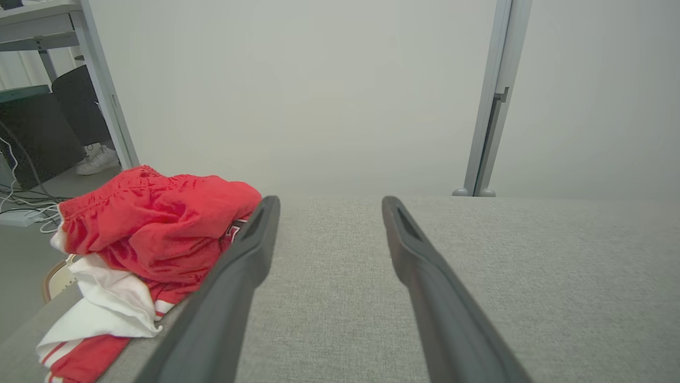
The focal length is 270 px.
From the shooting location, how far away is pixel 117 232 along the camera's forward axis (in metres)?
0.224

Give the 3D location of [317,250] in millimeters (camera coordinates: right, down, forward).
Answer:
(-26, 69, 312)

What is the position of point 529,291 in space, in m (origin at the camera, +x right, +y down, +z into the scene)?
(0.178, 0.093, 0.247)

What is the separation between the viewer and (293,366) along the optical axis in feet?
0.656

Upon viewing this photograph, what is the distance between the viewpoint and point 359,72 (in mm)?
621

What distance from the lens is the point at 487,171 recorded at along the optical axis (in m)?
0.697

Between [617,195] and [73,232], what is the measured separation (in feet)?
3.512

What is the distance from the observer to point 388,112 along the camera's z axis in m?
0.653

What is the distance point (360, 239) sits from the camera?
331mm

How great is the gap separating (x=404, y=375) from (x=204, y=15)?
0.769 metres

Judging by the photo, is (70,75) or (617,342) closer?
(617,342)

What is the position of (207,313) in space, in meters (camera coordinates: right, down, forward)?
(-0.031, 0.029, 0.062)

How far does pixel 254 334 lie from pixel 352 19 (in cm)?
61.7

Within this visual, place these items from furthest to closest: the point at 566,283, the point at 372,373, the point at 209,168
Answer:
1. the point at 209,168
2. the point at 566,283
3. the point at 372,373

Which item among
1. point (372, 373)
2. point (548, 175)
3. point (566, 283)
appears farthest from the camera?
point (548, 175)

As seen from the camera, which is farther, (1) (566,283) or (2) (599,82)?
(2) (599,82)

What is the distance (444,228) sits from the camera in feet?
1.134

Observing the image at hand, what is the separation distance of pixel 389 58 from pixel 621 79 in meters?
0.521

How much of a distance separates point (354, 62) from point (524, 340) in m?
0.591

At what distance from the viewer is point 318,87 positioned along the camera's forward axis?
64.5 cm

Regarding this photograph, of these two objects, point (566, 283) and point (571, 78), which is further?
point (571, 78)

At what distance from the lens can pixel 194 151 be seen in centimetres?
76.2

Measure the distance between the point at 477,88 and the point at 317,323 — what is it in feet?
2.021
